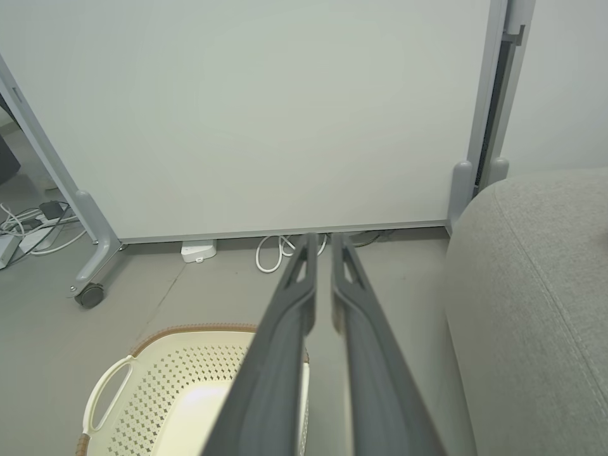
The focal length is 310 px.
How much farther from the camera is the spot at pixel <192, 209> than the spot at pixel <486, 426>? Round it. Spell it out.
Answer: fifty-one centimetres
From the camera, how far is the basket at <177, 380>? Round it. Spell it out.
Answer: fifty-seven centimetres
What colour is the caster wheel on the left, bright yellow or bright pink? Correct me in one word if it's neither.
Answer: Black
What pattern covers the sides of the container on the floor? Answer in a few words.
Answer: Rows of small holes
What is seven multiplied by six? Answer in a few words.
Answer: It is forty-two
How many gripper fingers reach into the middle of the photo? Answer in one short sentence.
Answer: There are two gripper fingers.
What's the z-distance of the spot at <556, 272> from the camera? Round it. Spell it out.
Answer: twenty-seven centimetres
